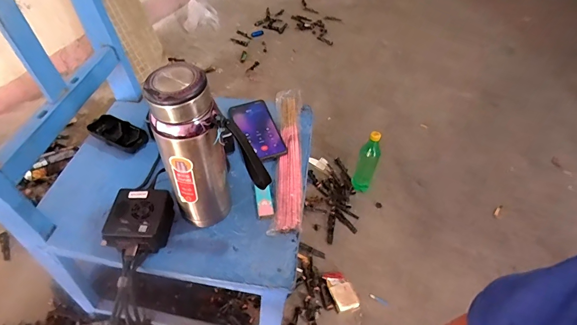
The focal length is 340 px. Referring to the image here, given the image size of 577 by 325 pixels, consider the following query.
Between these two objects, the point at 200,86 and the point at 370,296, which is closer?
the point at 200,86

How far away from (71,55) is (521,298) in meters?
1.48

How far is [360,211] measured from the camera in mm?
1022

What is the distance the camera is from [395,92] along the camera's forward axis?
128.5 cm

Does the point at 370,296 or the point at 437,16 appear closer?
the point at 370,296

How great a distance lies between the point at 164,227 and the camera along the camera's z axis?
1.606 feet

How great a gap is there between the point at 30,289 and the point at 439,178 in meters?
1.16

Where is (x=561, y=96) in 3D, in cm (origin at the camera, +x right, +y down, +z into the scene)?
(94.6, -22.6, 117.7)

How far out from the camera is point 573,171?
41.69 inches

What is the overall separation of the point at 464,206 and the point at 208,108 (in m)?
0.91

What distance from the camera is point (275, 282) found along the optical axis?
1.506 feet

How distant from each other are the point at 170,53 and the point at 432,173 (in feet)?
3.68

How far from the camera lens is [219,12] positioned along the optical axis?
159.5 cm

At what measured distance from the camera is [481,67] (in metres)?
1.31

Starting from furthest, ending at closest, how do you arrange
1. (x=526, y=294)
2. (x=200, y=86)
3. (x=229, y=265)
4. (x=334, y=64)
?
1. (x=334, y=64)
2. (x=229, y=265)
3. (x=200, y=86)
4. (x=526, y=294)

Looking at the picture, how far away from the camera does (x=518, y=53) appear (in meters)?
1.23

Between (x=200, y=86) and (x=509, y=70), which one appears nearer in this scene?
(x=200, y=86)

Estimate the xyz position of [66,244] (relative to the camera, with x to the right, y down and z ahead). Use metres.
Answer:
(-0.308, 0.114, 0.472)

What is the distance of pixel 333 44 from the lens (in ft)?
4.87

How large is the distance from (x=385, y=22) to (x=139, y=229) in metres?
1.26

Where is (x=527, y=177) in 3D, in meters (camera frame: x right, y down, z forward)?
(0.746, 0.047, 1.064)

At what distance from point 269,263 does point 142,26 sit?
114.9 cm

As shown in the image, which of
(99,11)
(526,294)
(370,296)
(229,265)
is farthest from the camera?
(370,296)
